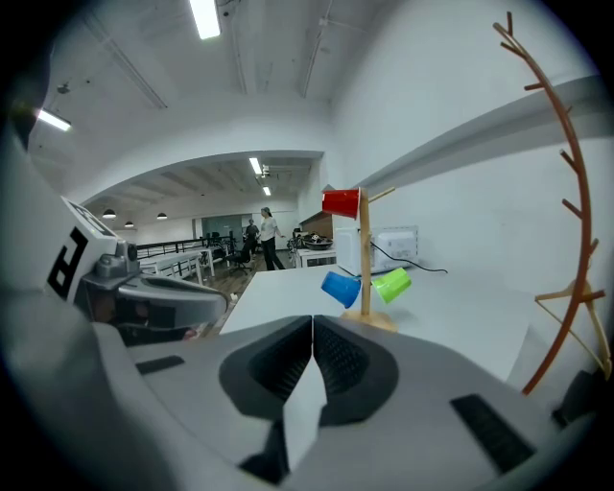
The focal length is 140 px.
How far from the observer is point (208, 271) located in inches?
140.93

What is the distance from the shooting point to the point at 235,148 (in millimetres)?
1635

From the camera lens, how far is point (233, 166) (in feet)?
12.438

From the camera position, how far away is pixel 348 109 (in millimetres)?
1372

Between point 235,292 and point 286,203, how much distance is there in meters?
3.939

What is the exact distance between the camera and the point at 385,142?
3.101 ft

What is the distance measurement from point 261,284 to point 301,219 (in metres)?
4.784

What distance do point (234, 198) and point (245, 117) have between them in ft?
13.349

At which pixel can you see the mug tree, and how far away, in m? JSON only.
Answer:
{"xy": [365, 258], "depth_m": 0.303}

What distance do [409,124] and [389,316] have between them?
1.117 metres

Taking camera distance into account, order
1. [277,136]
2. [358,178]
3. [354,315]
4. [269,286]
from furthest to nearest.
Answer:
[277,136]
[358,178]
[269,286]
[354,315]

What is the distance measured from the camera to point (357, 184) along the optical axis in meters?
1.512

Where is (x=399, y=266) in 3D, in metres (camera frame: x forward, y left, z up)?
(0.721, -0.481, -0.131)

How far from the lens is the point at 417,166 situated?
82.9 centimetres

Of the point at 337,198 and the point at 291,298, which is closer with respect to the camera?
the point at 337,198

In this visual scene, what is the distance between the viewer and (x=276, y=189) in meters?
5.340

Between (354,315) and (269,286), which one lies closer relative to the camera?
(354,315)

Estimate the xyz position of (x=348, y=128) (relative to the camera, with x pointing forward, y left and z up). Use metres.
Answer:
(1.462, -0.442, 1.399)
